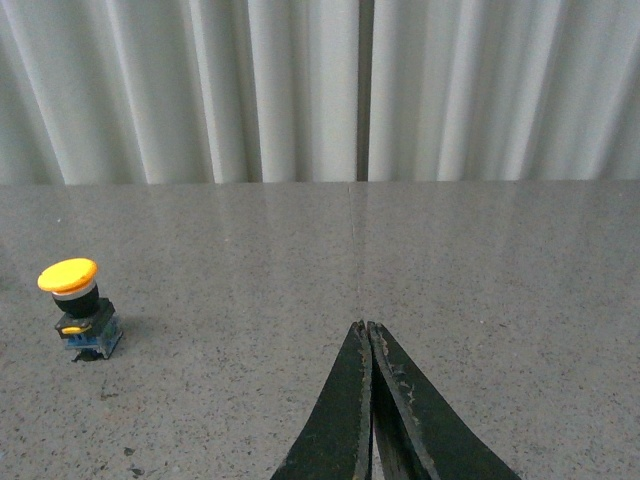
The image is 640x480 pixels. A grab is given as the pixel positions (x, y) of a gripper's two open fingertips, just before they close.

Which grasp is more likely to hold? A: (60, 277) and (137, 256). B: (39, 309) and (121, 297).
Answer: B

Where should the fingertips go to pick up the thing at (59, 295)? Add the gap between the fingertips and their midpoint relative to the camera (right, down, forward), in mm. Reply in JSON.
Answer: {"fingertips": [[35, 321], [121, 290]], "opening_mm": 59, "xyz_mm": [-182, 46, 300]}

